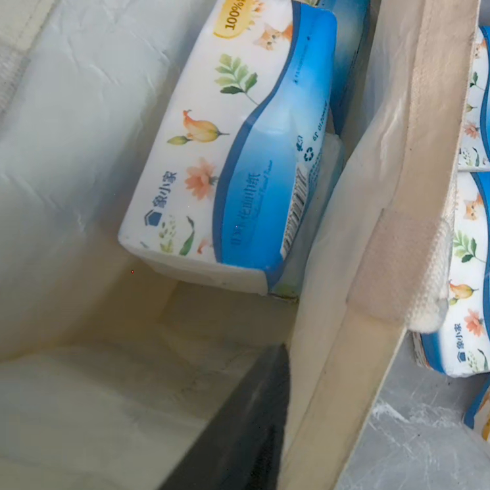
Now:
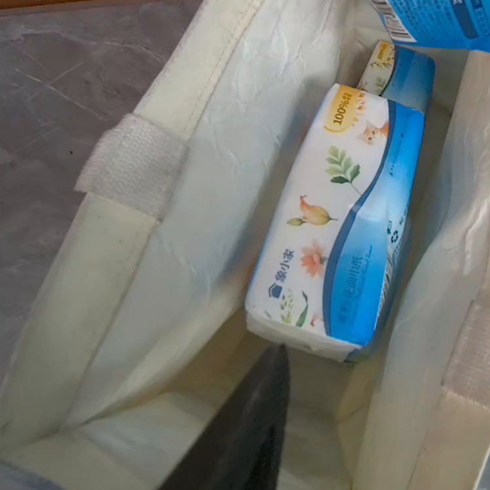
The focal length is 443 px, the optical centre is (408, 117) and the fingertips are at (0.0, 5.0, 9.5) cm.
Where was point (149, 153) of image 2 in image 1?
out of view
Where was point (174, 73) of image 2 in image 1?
out of view
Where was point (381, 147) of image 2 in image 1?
[283, 52]
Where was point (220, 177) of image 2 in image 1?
[81, 96]
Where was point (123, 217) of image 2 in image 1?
out of view
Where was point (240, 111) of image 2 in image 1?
[107, 19]
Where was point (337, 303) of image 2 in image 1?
[230, 226]
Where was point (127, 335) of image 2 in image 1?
out of view
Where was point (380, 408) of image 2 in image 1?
[294, 336]
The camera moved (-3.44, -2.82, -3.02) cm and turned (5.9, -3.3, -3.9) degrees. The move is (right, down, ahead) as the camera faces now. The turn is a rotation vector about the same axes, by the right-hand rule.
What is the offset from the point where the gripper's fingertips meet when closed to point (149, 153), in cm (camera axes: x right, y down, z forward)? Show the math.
Match in image 1: out of view, so can't triangulate
Estimated depth ≈ 20.5 cm
Right of the camera ≈ -12.0 cm
Down from the camera ≈ 1.5 cm
Offset = (right, down, depth) − fingertips = (-12.0, 1.5, 20.5) − (0.0, 5.0, 9.5) = (-12.0, -3.5, 11.0) cm
Would the fingertips close on that exact spot? no
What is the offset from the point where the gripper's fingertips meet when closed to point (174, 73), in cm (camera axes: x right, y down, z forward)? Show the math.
Match in image 1: out of view, so can't triangulate
Estimated depth ≈ 22.5 cm
Right of the camera = (x − centre x) × depth / focal length = (174 − 408) × 22.5 / 443 = -11.9 cm
Down from the camera = (y − centre y) × depth / focal length = (73 − 117) × 22.5 / 443 = -2.2 cm
Offset = (right, down, depth) − fingertips = (-11.9, -2.2, 22.5) − (0.0, 5.0, 9.5) = (-11.9, -7.2, 13.0) cm
Would the fingertips close on that exact spot? no
